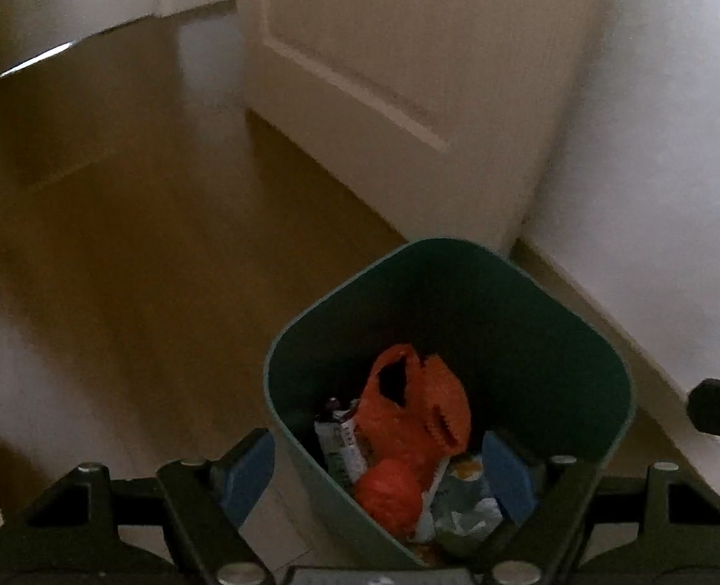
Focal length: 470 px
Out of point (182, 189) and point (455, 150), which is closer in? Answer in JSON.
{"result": "point (455, 150)"}
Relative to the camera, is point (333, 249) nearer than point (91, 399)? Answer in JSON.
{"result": false}
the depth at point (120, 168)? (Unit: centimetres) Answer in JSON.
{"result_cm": 89.3}
